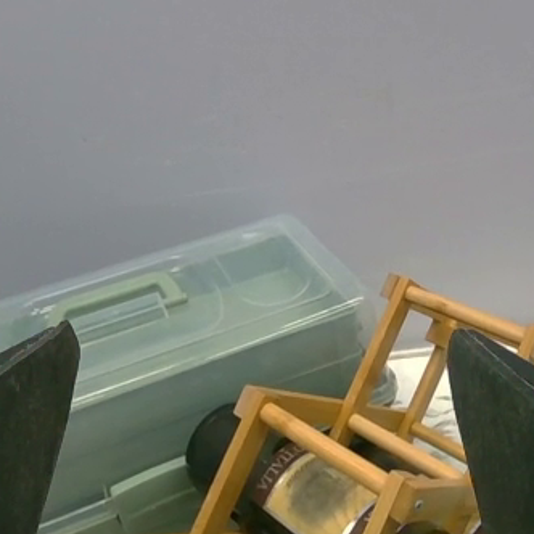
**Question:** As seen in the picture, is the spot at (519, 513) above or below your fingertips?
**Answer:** below

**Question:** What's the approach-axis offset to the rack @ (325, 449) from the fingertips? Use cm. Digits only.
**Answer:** 6.7

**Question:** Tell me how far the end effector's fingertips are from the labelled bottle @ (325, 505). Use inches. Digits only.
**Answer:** 10.4

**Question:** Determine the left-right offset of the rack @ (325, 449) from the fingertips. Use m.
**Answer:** right by 0.027

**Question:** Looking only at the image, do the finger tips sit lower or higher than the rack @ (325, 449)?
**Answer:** higher

